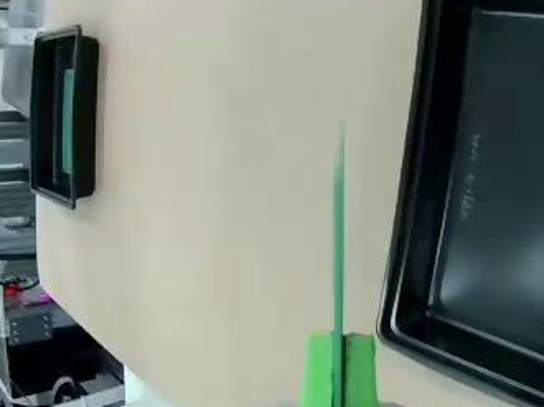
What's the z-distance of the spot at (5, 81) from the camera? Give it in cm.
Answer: Close to 189 cm.
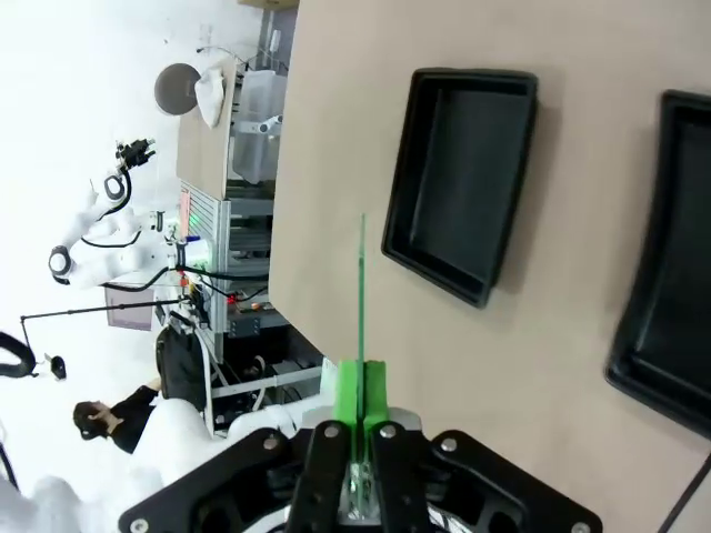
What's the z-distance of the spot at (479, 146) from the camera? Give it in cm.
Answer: Close to 33 cm.
